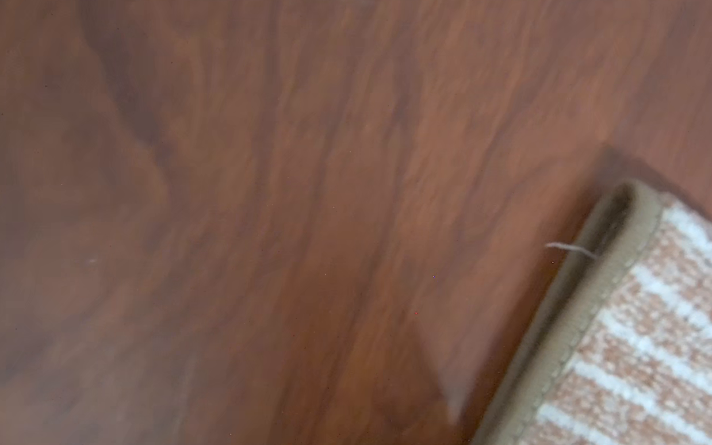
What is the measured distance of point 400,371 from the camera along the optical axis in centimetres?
9.4

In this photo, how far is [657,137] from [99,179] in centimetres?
13.2

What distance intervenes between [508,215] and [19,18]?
0.344 feet

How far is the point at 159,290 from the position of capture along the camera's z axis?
0.088m

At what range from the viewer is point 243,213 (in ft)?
0.289

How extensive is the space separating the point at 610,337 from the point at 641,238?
2.5 cm

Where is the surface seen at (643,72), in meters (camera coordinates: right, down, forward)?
(0.074, -0.036, 0.095)

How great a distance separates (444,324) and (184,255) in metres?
0.062

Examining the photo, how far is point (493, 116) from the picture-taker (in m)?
0.092

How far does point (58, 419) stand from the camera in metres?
0.088

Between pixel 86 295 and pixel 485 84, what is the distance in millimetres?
97

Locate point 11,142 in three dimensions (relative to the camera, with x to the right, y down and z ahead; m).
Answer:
(-0.064, -0.014, 0.084)

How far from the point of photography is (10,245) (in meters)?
0.085

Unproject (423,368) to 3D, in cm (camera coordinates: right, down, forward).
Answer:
(1.8, 3.5, 9.5)

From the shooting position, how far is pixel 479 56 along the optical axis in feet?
0.298

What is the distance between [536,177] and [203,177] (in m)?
0.078

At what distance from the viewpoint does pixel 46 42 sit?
8.3cm

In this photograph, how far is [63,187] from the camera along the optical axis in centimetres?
8.5
